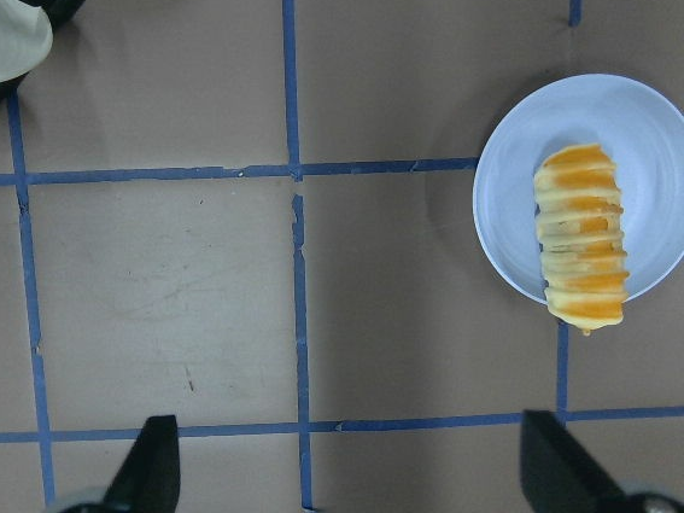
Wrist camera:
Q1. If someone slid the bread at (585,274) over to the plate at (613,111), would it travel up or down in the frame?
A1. Up.

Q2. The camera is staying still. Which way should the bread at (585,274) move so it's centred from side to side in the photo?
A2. Left.

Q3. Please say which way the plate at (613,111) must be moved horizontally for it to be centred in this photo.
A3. Left.

